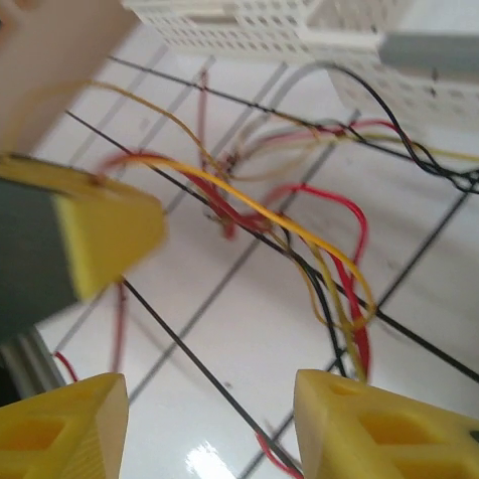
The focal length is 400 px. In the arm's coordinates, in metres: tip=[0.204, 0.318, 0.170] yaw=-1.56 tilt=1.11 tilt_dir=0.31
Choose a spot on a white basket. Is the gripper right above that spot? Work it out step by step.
White basket: pixel (341, 32)
Going straight down, the gripper lands at: (363, 447)
Gap right in the picture ~ 0.053 m, after correcting for the viewing angle (in raw pixels, the point is left of the landing spot)
Gap up in the picture ~ 0.206 m
Picture right, in the arm's axes = (cos(yaw), sin(yaw)) = (cos(-1.56), sin(-1.56)) = (0.011, -1.000)
Picture up, in the arm's axes = (-sin(yaw), cos(yaw)) = (1.000, 0.011)
Move = gap right * picture right + gap up * picture up = 0.053 * (0.011, -1.000) + 0.206 * (1.000, 0.011) = (0.207, -0.051) m
Target = tip + move = (0.204, 0.318) + (0.207, -0.051) = (0.411, 0.267) m
Length of the move = sqrt(0.207**2 + (-0.051)**2) = 0.213 m
Lined up (within 0.02 m)? 0.213 >= 0.02, so no
